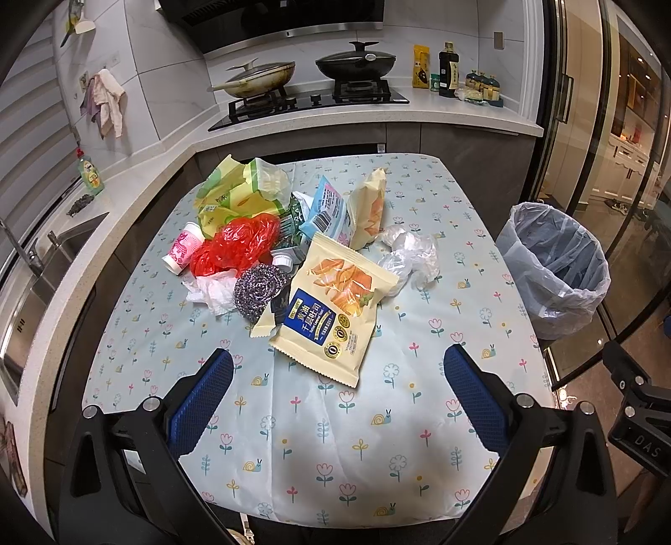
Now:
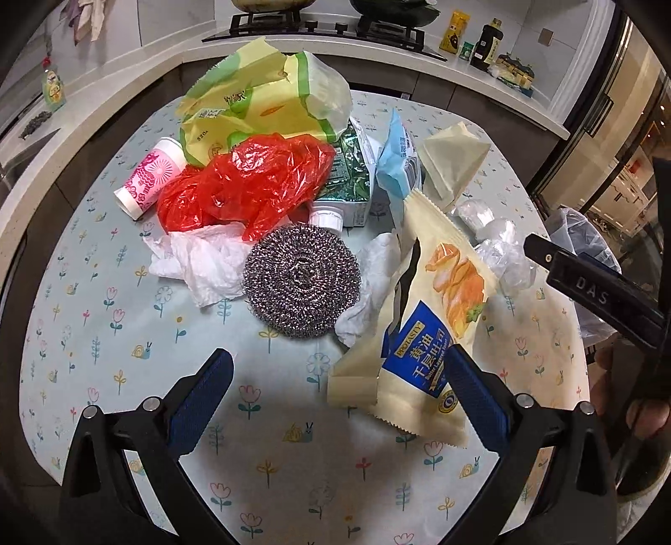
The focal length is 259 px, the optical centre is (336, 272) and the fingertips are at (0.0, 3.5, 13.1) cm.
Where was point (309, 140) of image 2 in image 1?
[263, 216]
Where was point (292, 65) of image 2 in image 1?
[248, 172]
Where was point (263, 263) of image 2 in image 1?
[242, 287]
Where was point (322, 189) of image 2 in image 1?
[277, 242]
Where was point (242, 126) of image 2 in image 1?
[231, 212]
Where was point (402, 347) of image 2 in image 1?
[292, 313]
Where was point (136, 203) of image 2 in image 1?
[177, 264]
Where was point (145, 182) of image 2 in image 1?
[181, 251]
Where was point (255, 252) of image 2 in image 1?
[238, 282]
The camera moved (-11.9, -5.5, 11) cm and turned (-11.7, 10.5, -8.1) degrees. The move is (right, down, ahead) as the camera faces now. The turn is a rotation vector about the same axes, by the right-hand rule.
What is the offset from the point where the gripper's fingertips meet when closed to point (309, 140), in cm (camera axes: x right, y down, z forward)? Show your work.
Match in image 1: (263, 216)
Lens distortion: large, but it has little effect on this depth
With the camera's turn undone = (263, 216) rotated by (11.7, -10.5, 8.1) degrees = (215, 135)
Parallax in x = 215 - 309 = -94 px
Pixels from centre = 215 - 336 = -121 px
Depth = (focal length * move right - pixels from centre * move ahead) / parallax = (259 * (-11.9) - (-121) * 11) / (-94) = (-3082.1 - (-1331)) / (-94) = -1751.1 / (-94) = 18.6 cm
Right of the camera: about -2.1 cm
Down from the camera: about -10.5 cm
From the fingertips = (right, down, depth) - fingertips = (-2.1, -10.5, 18.6) - (0.0, 3.5, 13.1) = (-2.1, -14.0, 5.5) cm
Between the fingers? no
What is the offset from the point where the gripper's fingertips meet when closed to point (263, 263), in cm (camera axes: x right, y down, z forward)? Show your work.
Match in image 1: (242, 287)
Lens distortion: too large to triangulate
Depth by eye: about 16.0 cm
Right of the camera = (x - centre x) * depth / focal length = (263 - 336) * 16.0 / 259 = -4.5 cm
Down from the camera = (y - centre y) * depth / focal length = (263 - 272) * 16.0 / 259 = -0.6 cm
From the fingertips = (right, down, depth) - fingertips = (-4.5, -0.6, 16.0) - (0.0, 3.5, 13.1) = (-4.5, -4.1, 2.9) cm
Between the fingers? no
